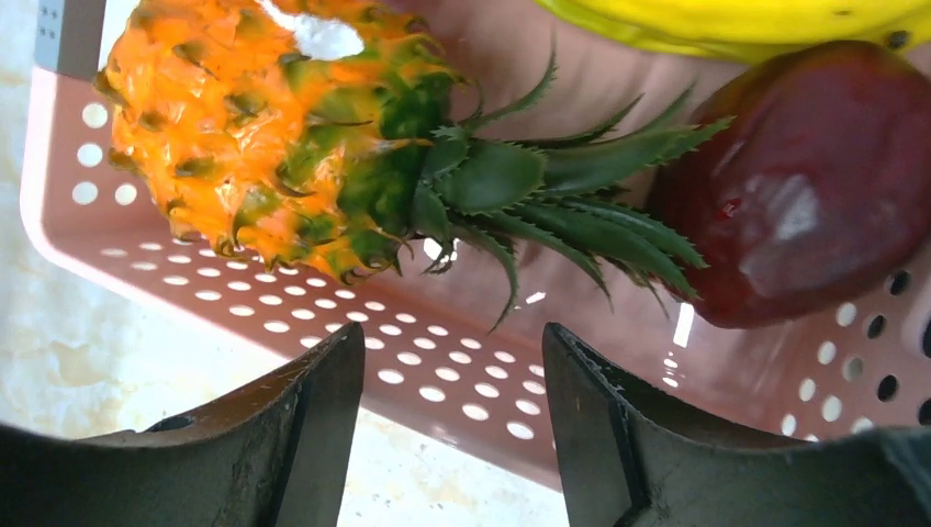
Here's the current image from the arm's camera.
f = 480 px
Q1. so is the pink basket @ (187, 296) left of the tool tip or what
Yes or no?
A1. yes

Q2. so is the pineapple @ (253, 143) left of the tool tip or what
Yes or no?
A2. yes

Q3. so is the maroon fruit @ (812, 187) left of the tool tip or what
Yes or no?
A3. no

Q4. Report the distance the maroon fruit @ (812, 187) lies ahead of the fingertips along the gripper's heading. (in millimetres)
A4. approx. 13 millimetres

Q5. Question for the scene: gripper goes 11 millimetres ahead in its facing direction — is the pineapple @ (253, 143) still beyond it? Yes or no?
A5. yes

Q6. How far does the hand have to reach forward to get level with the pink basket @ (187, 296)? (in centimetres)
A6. approx. 1.5 centimetres

